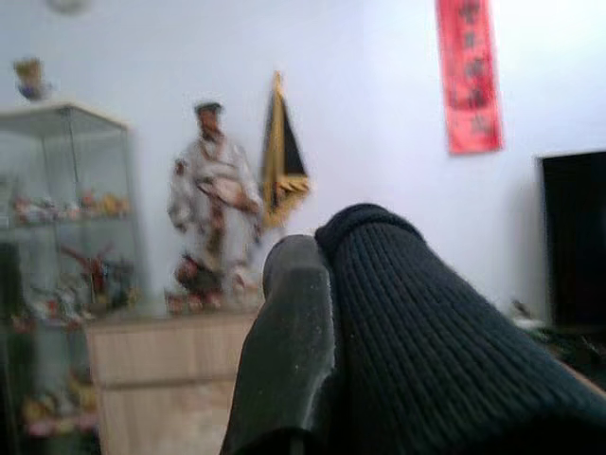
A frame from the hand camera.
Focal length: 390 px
what is the distance from camera to point x=132, y=367 minus the distance to point x=500, y=418
Tell me briefly.
It's 90.2 centimetres deeper.

How far is point x=204, y=383 away from point x=132, y=367? Tell me briefly.
About 19.4 centimetres apart.

Distance of point x=179, y=394 relative to point x=220, y=341? Tell me briefly.
It's about 16.9 centimetres.

Depth to point x=204, y=383, please. Tell me briefly.
Estimated at 95.1 centimetres.

